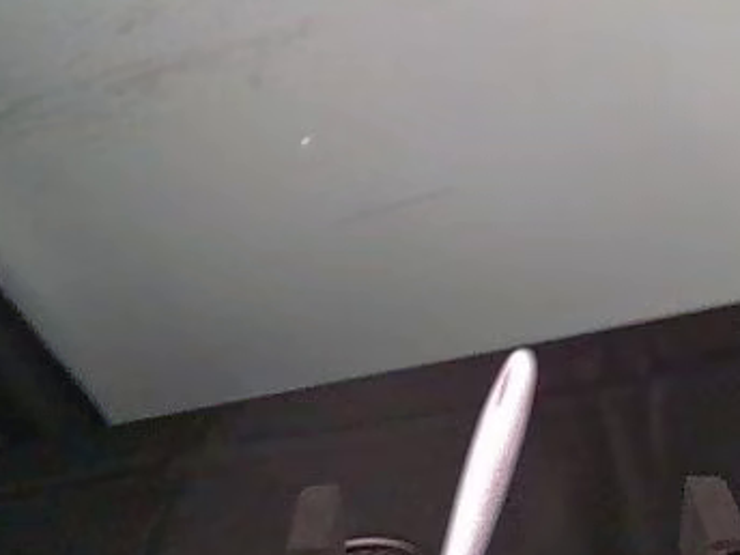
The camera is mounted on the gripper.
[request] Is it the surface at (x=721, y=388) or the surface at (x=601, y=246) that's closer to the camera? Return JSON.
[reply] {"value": "surface at (x=721, y=388)"}
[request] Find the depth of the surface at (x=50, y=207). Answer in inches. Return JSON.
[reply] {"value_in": 35.1}
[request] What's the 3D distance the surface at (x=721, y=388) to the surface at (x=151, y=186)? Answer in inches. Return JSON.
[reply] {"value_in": 23.9}
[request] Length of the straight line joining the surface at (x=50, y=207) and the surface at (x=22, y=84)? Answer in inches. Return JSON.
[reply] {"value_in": 5.4}
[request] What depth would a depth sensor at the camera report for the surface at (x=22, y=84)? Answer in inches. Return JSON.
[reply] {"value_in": 31.8}
